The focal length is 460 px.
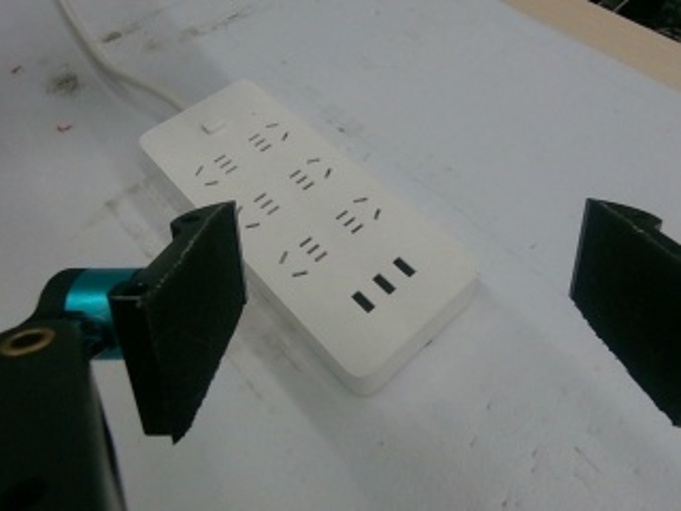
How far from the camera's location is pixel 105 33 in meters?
0.420

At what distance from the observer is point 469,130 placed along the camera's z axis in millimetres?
319

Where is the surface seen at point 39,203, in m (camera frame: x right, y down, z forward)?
(-0.197, -0.034, 0.317)

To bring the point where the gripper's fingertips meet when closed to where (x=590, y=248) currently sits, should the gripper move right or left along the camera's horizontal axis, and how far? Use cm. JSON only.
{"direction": "right", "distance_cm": 4.0}

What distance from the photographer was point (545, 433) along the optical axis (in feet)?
0.690

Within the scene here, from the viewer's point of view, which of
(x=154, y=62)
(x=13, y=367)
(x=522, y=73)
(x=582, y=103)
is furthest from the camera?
(x=154, y=62)

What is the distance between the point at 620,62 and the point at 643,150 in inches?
3.73

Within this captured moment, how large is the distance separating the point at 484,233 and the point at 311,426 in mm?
147

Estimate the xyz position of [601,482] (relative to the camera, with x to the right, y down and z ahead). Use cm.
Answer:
(11.6, 10.1, 19.7)

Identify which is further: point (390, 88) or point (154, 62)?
point (154, 62)

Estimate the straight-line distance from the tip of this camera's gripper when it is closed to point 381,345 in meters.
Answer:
0.105

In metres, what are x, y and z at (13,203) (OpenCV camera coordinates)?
(-0.215, -0.034, 0.319)

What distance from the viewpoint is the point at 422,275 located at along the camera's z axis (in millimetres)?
228

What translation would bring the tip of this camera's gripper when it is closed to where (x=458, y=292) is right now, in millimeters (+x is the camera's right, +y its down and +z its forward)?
(41, 12, 110)

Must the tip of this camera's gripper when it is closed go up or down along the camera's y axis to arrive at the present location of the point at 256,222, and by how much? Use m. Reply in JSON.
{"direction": "up", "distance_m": 0.024}

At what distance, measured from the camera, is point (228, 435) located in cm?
22.5

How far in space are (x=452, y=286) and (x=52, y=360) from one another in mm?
183

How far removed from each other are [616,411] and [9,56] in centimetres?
51.8

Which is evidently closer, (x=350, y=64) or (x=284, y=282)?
(x=284, y=282)

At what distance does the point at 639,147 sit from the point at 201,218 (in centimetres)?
31.1

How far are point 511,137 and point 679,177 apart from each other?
10.9cm

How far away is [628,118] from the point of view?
1.026ft

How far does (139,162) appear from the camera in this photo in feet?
1.080

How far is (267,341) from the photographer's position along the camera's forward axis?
0.249 meters

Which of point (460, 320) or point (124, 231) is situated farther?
point (124, 231)

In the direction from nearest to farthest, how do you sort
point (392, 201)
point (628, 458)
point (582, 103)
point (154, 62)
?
1. point (628, 458)
2. point (392, 201)
3. point (582, 103)
4. point (154, 62)

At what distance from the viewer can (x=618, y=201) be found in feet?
0.907
